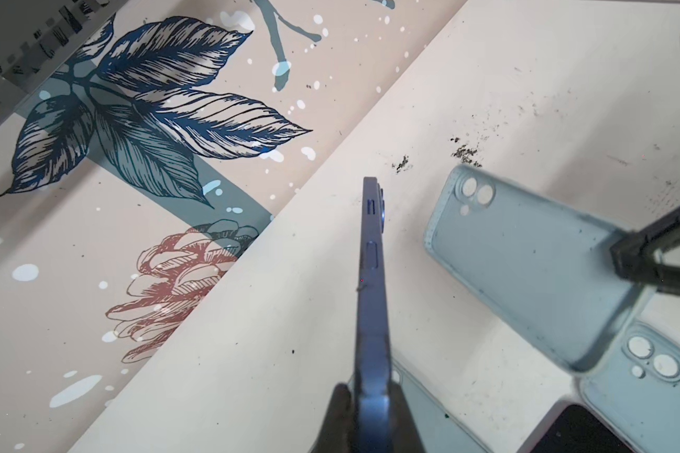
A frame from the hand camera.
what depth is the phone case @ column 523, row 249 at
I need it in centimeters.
about 23.4 centimeters

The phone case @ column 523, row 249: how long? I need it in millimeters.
about 146 millimeters

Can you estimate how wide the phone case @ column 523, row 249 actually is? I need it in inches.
about 3.0 inches

